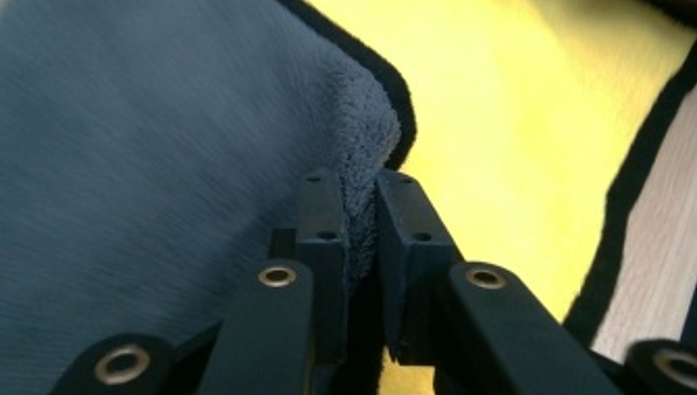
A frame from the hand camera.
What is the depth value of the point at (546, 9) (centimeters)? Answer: Depth: 20.0 cm.
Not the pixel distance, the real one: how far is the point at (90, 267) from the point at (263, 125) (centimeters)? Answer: They're about 6.4 cm apart.
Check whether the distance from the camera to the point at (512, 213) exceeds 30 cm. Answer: No.
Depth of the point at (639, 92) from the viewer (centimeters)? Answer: Its depth is about 19.8 cm.
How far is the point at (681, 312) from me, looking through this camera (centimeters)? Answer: It's roughly 15.7 cm from the lens.
